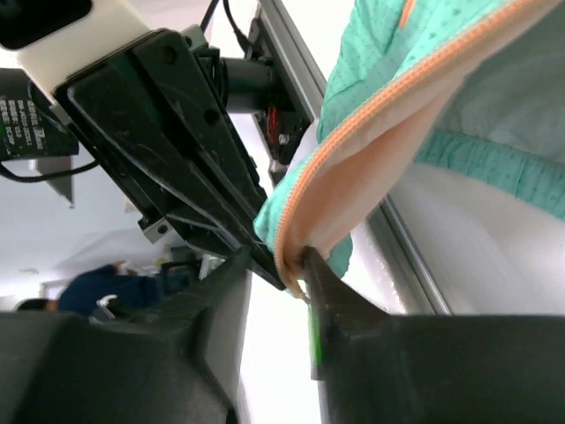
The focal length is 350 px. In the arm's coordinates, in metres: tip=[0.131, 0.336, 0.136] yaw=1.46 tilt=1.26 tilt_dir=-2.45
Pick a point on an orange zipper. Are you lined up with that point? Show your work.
Orange zipper: pixel (470, 35)
Going straight down, the gripper lands at: (473, 231)
Offset right in the image ≈ 0.071 m
Offset up in the image ≈ 0.070 m
Image right, in the arm's axes = (cos(yaw), sin(yaw)) = (cos(1.46), sin(1.46)) = (0.111, 0.994)
Image up, in the arm's axes = (-sin(yaw), cos(yaw)) = (-0.994, 0.111)
Move = offset right × image right + offset up × image up = 0.071 × (0.111, 0.994) + 0.070 × (-0.994, 0.111) = (-0.062, 0.078) m
Goal = tip + move = (0.131, 0.336) + (-0.062, 0.078) = (0.069, 0.414) m
Distance to move = √((-0.062)² + 0.078²) = 0.100 m
Lined up (within 0.02 m)? 0.100 ≥ 0.02, so no
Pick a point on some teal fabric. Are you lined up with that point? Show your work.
Teal fabric: pixel (483, 162)
Going straight down, the gripper lands at: (473, 231)
Offset right in the image ≈ 0.008 m
Offset up in the image ≈ 0.038 m
Image right, in the arm's axes = (cos(yaw), sin(yaw)) = (cos(1.46), sin(1.46)) = (0.111, 0.994)
Image up, in the arm's axes = (-sin(yaw), cos(yaw)) = (-0.994, 0.111)
Move = offset right × image right + offset up × image up = 0.008 × (0.111, 0.994) + 0.038 × (-0.994, 0.111) = (-0.037, 0.012) m
Goal = tip + move = (0.131, 0.336) + (-0.037, 0.012) = (0.094, 0.348) m
Distance to move = √((-0.037)² + 0.012²) = 0.039 m
Lined up (within 0.02 m)? 0.039 ≥ 0.02, so no
